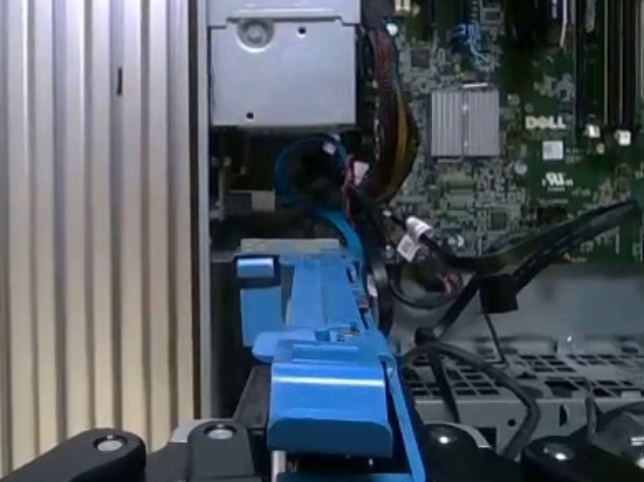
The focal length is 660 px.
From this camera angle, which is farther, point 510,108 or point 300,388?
point 510,108

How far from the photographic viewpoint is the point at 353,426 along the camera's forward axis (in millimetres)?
109

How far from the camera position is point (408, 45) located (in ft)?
1.371

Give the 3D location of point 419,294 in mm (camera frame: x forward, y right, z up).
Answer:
(441, 63, -34)

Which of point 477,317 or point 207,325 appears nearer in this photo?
point 207,325

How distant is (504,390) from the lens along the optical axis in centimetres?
38.5

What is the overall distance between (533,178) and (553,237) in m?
0.164

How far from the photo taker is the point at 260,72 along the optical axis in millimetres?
275

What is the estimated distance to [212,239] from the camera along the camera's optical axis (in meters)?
0.307

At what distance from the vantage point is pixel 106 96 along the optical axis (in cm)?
43.2

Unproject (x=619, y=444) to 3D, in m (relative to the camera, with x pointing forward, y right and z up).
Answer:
(0.327, 0.140, -0.095)

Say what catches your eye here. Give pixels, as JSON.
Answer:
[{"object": "blue wire", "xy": [317, 181]}]

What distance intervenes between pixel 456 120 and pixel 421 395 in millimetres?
170

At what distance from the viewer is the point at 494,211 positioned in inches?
17.18

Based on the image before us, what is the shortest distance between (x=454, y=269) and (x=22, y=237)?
288mm

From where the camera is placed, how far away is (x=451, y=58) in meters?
0.421

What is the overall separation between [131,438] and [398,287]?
0.343m
